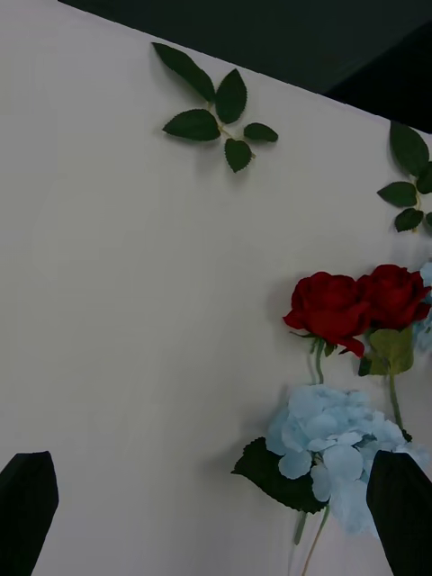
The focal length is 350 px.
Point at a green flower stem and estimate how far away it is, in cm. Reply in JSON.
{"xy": [398, 412], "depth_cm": 44.8}
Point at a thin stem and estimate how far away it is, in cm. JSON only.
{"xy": [314, 544], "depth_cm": 41.3}
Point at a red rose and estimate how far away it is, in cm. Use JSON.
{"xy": [330, 309], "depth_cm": 34.5}
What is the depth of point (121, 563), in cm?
34.0
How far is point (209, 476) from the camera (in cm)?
36.8
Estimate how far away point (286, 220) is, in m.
0.39
